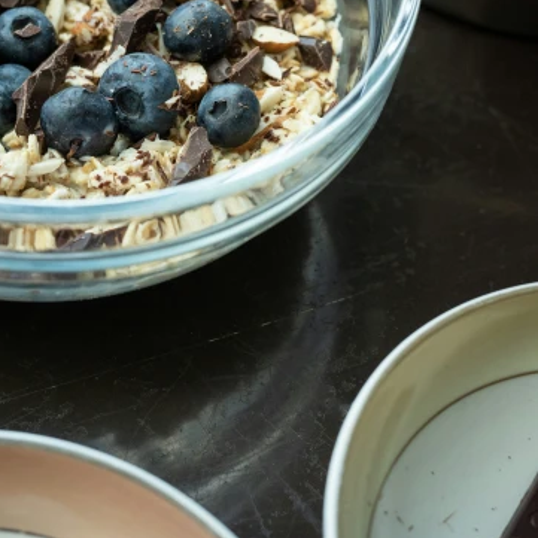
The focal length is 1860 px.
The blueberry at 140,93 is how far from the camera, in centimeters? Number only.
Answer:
36.2
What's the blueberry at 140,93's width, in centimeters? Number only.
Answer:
1.6
